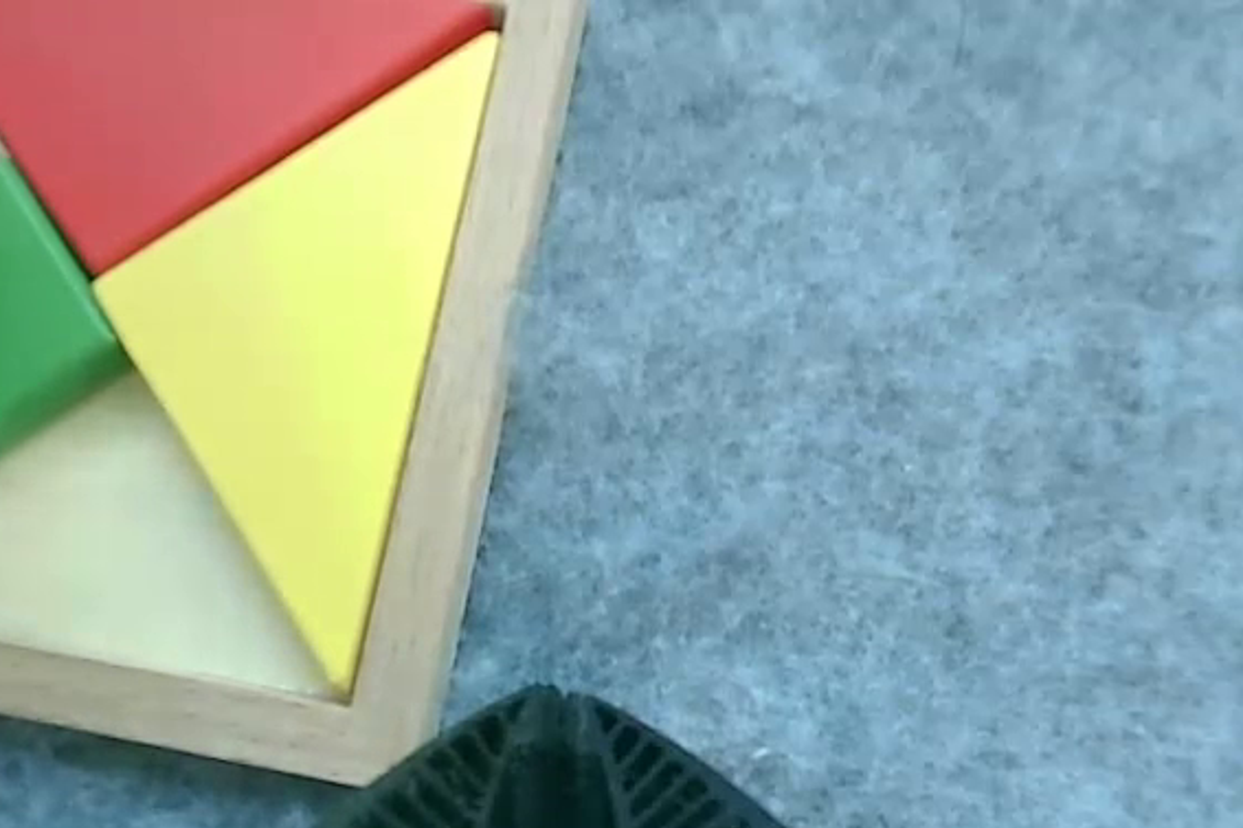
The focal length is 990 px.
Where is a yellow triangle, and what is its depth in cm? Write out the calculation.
Pixel: (275, 319)
Endpoints: (96, 287), (424, 362)
Span in the image = √((424 − 96)² + (362 − 287)²) = 336 px
Actual span ≈ 4.7 cm
Distance = focal length × actual span / span in the image = 990 × 4.7 / 336 = 13.8 cm
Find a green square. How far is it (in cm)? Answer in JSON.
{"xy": [7, 341], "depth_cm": 13.7}
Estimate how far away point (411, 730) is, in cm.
12.8
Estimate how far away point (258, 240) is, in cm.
13.7
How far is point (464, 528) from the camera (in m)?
0.132
